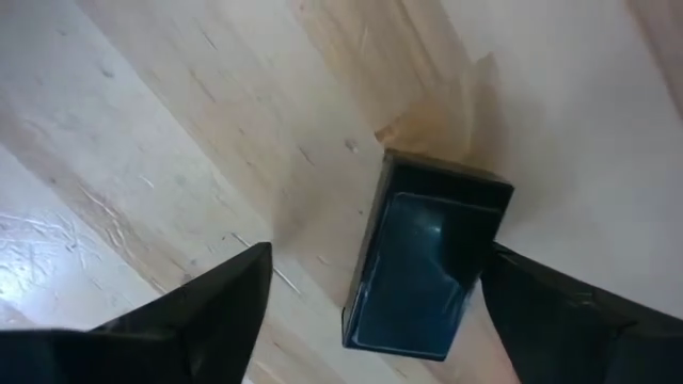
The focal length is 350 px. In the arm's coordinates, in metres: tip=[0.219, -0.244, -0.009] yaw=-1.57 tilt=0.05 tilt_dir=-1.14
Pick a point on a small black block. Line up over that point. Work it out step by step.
Small black block: pixel (428, 271)
Going straight down, the gripper lands at: (376, 255)
Offset right in the image ≈ 0.013 m
Offset up in the image ≈ 0.001 m
Image right, in the arm's axes = (cos(yaw), sin(yaw)) = (cos(-1.57), sin(-1.57)) = (0.001, -1.000)
Image up, in the arm's axes = (-sin(yaw), cos(yaw)) = (1.000, 0.001)
Move = offset right × image right + offset up × image up = 0.013 × (0.001, -1.000) + 0.001 × (1.000, 0.001) = (0.001, -0.013) m
Goal = tip + move = (0.219, -0.244) + (0.001, -0.013) = (0.220, -0.257) m
Distance to move = √(0.001² + (-0.013)²) = 0.013 m
Lined up before the move (within 0.02 m)? 0.013 < 0.02, so yes
